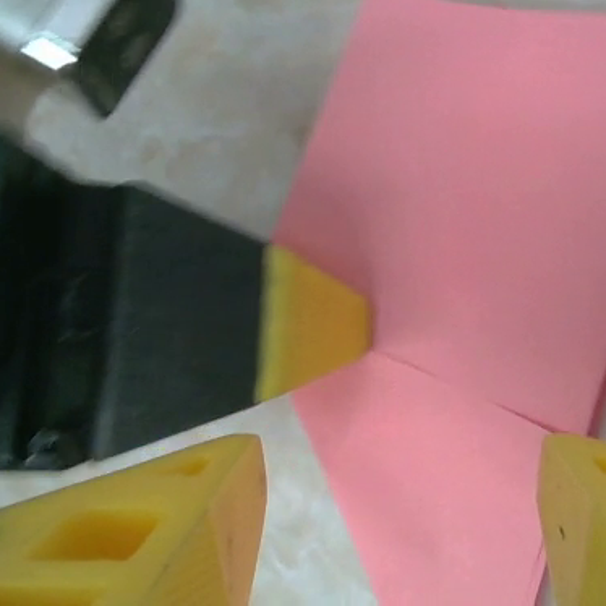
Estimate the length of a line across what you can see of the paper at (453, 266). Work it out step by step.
True size ≈ 16.4 cm
Opposite edges: (366, 569), (527, 11)
Size in pixels = √((527 − 366)² + (569 − 11)²) = 581 px
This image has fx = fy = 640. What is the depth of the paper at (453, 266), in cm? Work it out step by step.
Depth = focal length × true size ÷ size in pixels = 640 × 16.4 ÷ 581 = 18.1 cm
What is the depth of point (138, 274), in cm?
13.0
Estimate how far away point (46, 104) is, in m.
0.355
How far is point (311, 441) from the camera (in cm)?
18.9
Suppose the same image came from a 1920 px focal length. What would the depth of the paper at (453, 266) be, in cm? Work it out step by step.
Depth = focal length × true size ÷ size in pixels = 1920 × 16.4 ÷ 581 = 54.2 cm
